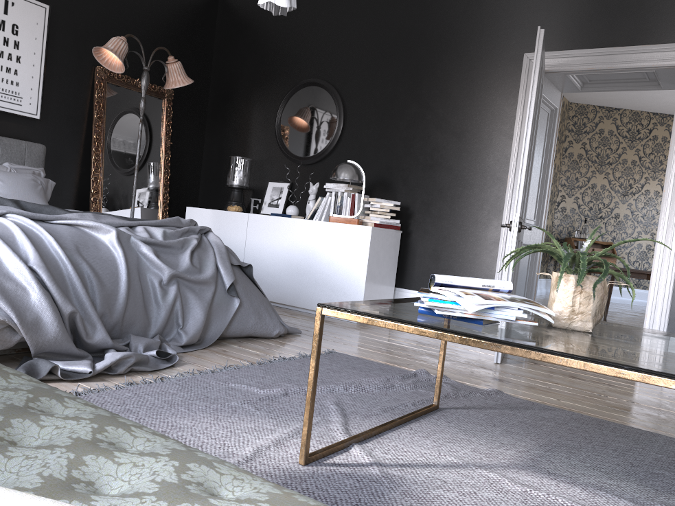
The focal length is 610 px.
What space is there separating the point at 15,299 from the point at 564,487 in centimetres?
250

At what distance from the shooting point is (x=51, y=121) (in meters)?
5.91

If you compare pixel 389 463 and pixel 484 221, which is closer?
pixel 389 463

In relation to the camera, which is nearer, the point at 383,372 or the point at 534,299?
the point at 383,372

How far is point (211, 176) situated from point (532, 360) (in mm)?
4485

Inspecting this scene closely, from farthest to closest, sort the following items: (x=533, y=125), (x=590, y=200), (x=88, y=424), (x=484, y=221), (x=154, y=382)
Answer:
1. (x=590, y=200)
2. (x=484, y=221)
3. (x=533, y=125)
4. (x=154, y=382)
5. (x=88, y=424)

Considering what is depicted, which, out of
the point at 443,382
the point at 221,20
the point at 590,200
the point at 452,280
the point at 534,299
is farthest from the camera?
the point at 590,200

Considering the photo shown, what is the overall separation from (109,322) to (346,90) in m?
3.95

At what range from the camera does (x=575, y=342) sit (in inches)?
71.7

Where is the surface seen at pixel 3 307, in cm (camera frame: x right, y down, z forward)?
(-152, 25, 278)

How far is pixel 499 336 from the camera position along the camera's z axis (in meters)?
1.77

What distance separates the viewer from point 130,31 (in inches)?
256

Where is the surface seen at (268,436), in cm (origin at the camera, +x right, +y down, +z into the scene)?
(-26, 70, 231)

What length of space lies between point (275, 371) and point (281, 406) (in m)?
0.64

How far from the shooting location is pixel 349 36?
6.37m

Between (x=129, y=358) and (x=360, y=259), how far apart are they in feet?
9.18

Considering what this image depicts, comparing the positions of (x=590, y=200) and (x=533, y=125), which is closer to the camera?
(x=533, y=125)

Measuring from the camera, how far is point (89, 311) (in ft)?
10.2

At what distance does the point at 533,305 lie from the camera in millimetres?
1943

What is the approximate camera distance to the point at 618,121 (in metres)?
12.3

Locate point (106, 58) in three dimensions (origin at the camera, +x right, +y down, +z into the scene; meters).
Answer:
(-2.15, -1.80, 5.69)

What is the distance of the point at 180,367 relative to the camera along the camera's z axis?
3.22 m

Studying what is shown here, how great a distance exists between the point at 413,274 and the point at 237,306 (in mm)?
2308
